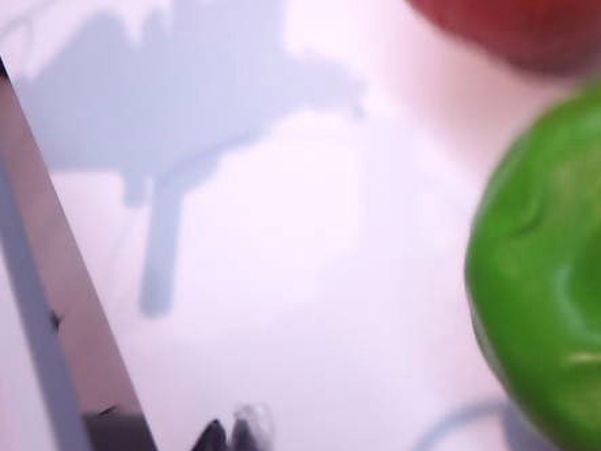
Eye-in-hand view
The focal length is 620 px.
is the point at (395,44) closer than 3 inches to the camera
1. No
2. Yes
1
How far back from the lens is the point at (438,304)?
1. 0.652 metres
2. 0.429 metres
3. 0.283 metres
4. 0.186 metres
4
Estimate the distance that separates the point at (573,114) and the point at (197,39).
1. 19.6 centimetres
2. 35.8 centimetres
1
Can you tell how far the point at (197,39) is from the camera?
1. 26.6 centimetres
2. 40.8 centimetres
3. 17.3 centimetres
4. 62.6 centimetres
1
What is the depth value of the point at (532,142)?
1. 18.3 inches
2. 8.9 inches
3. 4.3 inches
3
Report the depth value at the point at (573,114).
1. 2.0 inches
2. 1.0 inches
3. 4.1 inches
3
